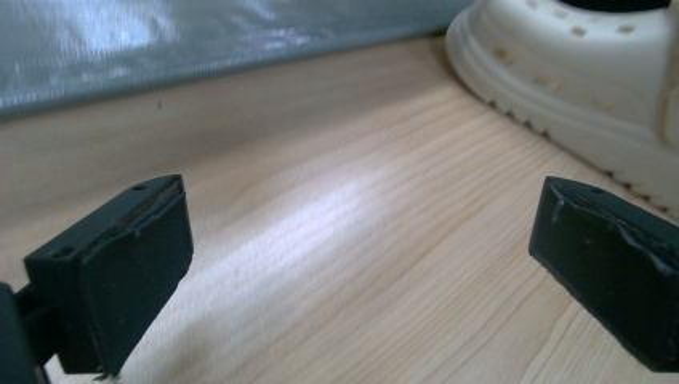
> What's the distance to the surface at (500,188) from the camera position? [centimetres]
The surface at (500,188) has a depth from the camera of 22.3 centimetres.
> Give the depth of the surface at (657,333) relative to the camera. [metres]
The estimated depth of the surface at (657,333) from the camera is 0.061 metres.
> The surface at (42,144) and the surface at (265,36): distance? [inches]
In the real scene, the surface at (42,144) and the surface at (265,36) are separated by 5.6 inches, point to point.
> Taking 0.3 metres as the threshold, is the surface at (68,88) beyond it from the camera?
nope
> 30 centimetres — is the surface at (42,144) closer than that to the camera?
yep
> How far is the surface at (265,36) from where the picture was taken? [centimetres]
The surface at (265,36) lies at roughly 23.3 centimetres from the camera.
